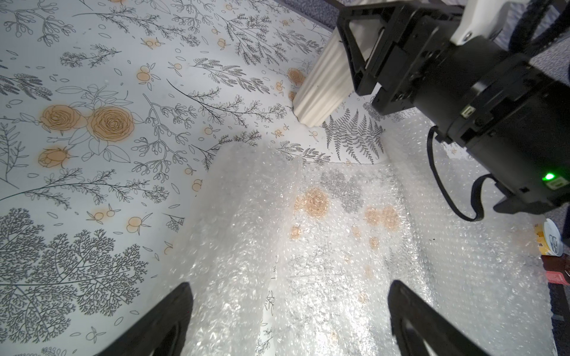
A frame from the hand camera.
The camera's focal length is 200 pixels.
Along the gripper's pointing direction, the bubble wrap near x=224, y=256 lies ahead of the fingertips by 55 mm.
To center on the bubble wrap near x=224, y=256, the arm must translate left.
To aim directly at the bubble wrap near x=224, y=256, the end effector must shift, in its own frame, down.
